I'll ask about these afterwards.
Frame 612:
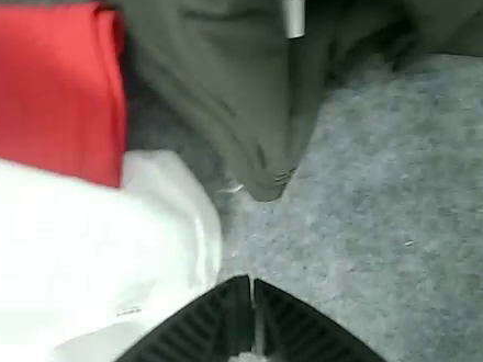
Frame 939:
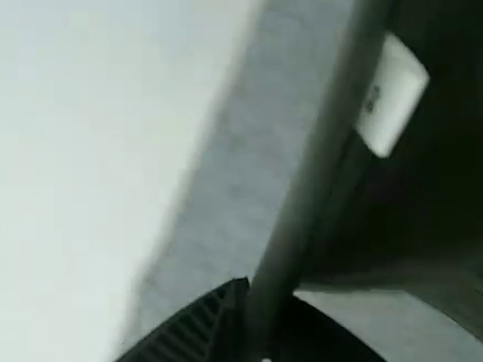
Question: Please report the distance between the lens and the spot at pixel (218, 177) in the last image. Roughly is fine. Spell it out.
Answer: Three hundred fifteen millimetres.

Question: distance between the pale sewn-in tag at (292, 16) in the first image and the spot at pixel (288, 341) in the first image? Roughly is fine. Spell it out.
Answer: One hundred fifteen millimetres.

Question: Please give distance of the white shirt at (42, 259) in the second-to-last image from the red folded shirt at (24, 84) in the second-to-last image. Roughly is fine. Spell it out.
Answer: Seventy millimetres.

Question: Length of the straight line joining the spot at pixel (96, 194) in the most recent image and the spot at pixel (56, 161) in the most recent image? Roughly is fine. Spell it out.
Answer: Thirty-two millimetres.

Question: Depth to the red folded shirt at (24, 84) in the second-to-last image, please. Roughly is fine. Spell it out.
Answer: One hundred ninety millimetres.

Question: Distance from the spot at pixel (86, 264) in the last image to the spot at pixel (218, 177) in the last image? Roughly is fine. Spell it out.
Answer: One hundred millimetres.

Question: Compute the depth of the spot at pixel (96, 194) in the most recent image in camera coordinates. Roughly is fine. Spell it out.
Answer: Three hundred five millimetres.

